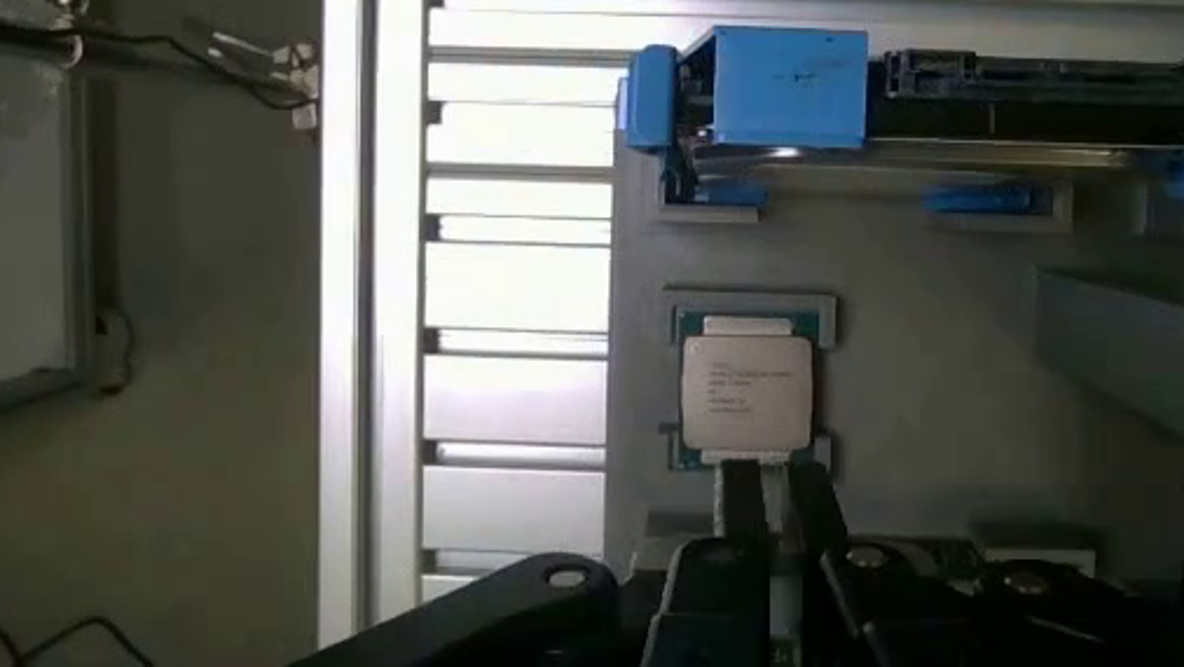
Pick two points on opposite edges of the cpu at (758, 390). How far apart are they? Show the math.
Actual span ≈ 4.2 cm
Edge pixels: (682, 390), (813, 390)
Apparent span = 813 - 682 = 131 px
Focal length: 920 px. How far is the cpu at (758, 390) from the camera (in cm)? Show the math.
Depth = focal length · actual span / apparent span = 920 · 4.2 / 131 = 29.5 cm
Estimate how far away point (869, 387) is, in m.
0.311
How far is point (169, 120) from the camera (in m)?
1.128
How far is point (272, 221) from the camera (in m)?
1.133
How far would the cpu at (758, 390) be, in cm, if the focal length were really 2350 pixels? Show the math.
Depth = focal length · actual span / apparent span = 2350 · 4.2 / 131 = 75.3 cm
